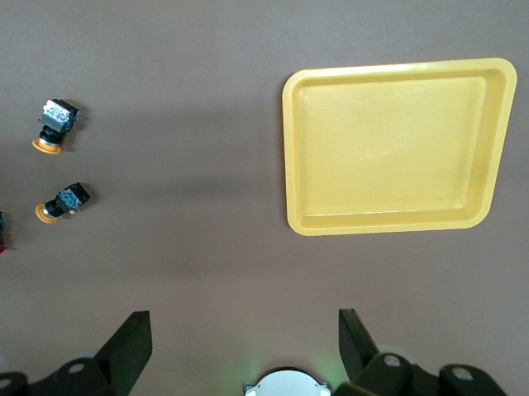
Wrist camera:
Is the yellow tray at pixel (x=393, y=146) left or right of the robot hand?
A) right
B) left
A) right
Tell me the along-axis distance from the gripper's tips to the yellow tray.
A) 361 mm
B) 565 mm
A) 361 mm
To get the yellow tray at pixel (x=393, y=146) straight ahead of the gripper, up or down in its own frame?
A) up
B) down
A) up
